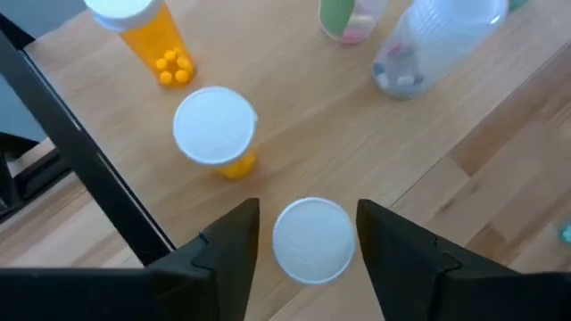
Question: Operator question: is the white cap located at (215,116) on the right of the gripper?
A. No
B. Yes
Answer: A

Question: What is the lateral distance, with direction, from the gripper tips to the orange bottle located at (139,19)?
A. left 6.3 centimeters
B. right 6.3 centimeters
Answer: A

Question: what is distance of the white cap located at (215,116) to the camera
A. 2.8 centimeters
B. 9.4 centimeters
C. 5.1 centimeters
Answer: B

Question: What is the vertical displacement of the orange bottle located at (139,19) from the gripper axis in the end effector's frame?
A. down 6.9 centimeters
B. up 6.9 centimeters
Answer: B

Question: The white cap located at (215,116) relative to the end effector axis, up/down, as seen from the wrist camera?
A. up 3.7 centimeters
B. down 3.7 centimeters
Answer: A

